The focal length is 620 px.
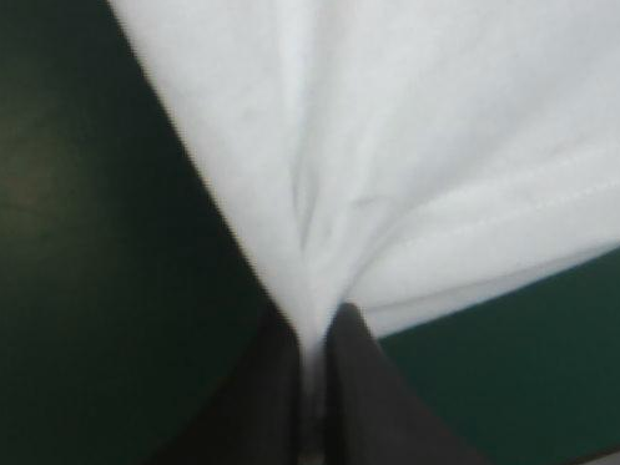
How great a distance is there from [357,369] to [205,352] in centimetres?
7.2

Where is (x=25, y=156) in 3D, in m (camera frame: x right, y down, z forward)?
(-0.063, -0.017, 0.137)

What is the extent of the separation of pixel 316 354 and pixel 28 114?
8.2 centimetres

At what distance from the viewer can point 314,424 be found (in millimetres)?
109

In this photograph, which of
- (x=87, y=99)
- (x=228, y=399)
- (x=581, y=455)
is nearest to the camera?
(x=228, y=399)

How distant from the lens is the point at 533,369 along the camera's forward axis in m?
0.164

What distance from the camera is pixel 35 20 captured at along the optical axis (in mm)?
127

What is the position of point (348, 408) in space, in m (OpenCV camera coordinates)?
(0.005, 0.023, 0.083)

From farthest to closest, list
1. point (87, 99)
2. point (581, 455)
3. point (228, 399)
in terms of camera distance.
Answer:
point (581, 455) > point (87, 99) > point (228, 399)

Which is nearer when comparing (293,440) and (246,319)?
(293,440)

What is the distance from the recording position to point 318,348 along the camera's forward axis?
0.354ft

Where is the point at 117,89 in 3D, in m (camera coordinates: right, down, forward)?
(-0.042, -0.031, 0.132)

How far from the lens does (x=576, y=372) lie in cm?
16.5

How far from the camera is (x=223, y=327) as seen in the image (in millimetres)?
153

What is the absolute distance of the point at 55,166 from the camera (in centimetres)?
13.8

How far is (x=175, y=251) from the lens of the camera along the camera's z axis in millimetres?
146

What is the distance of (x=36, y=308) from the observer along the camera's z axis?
0.149 metres

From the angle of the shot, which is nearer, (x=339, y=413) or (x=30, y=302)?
(x=339, y=413)

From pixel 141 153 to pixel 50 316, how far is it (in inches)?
1.81

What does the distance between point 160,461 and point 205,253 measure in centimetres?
7.9

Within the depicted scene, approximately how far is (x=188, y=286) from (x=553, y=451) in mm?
108

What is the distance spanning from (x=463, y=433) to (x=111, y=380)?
9.2 cm

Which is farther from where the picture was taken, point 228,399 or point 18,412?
point 18,412
